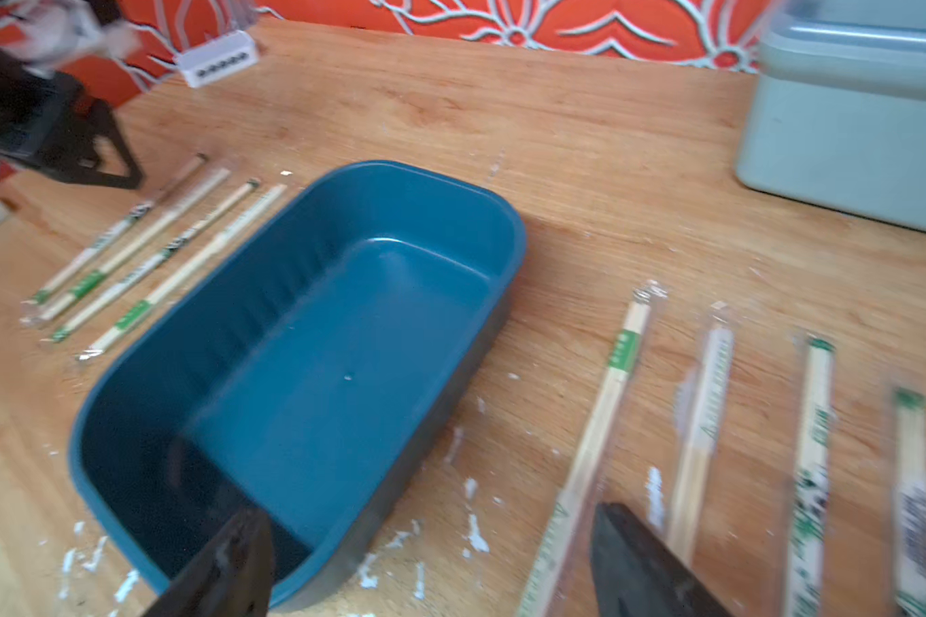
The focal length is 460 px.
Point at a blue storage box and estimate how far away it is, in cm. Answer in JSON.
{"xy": [279, 400], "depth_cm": 28.7}
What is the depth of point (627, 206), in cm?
35.6
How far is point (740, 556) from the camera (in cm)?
20.4
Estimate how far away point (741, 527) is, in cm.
21.1
